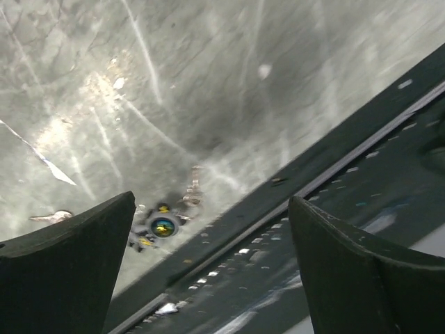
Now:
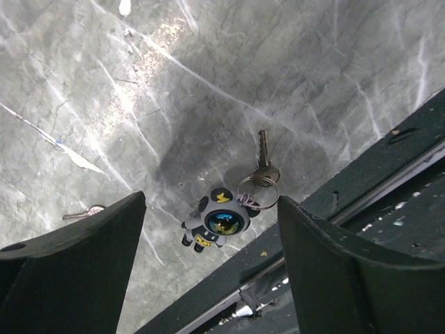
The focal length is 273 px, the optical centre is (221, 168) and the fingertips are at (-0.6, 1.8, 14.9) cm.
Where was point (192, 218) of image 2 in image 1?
[138, 224]
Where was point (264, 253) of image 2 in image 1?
[186, 261]
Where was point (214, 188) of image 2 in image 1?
[157, 203]
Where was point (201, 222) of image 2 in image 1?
[144, 227]
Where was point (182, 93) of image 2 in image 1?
[145, 139]
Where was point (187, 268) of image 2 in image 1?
[126, 268]
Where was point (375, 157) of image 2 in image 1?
[265, 193]
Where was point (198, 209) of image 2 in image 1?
[143, 218]
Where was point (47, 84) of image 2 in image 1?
[51, 119]
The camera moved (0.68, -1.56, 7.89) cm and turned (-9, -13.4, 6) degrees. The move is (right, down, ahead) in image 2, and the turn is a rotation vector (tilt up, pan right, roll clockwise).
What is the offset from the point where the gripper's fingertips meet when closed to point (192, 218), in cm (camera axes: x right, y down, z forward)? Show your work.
Match in image 1: (138, 224)
Lens distortion: small
Corrected for the turn = (138, 224) rotated by (9, 13.4, -6) degrees = (209, 184)
Shift in y = 184 - 218 = -34 px
Pixels from centre = 184 - 168 = 16 px
Depth = (focal length * move down - pixels from centre * move ahead) / shift = (273 * (-1.56) - 16 * 7.89) / (-34) = (-425.88 - 126.24) / (-34) = -552.12 / (-34) = 16.2 cm
Right of the camera = (x - centre x) * depth / focal length = (192 - 221) * 16.2 / 273 = -1.7 cm
Down from the camera = (y - centre y) * depth / focal length = (218 - 168) * 16.2 / 273 = 3.0 cm
Offset = (right, down, depth) - fingertips = (-1.7, 3.0, 16.2) - (-0.6, 1.8, 14.9) = (-1.1, 1.2, 1.3) cm
Is that point where the fingertips would close? maybe
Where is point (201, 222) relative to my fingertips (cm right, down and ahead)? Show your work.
Match in image 1: (144, 227)
Lens distortion: small
Corrected for the turn = (144, 227) rotated by (9, 13.4, -6) degrees = (215, 186)
Shift in y = 186 - 222 = -36 px
Pixels from centre = 186 - 168 = 18 px
Depth = (focal length * move down - pixels from centre * move ahead) / shift = (273 * (-1.56) - 18 * 7.89) / (-36) = (-425.88 - 142.02) / (-36) = -567.9 / (-36) = 15.8 cm
Right of the camera = (x - centre x) * depth / focal length = (201 - 221) * 15.8 / 273 = -1.2 cm
Down from the camera = (y - centre y) * depth / focal length = (222 - 168) * 15.8 / 273 = 3.1 cm
Offset = (right, down, depth) - fingertips = (-1.2, 3.1, 15.8) - (-0.6, 1.8, 14.9) = (-0.6, 1.3, 0.9) cm
Is that point where the fingertips would close? maybe
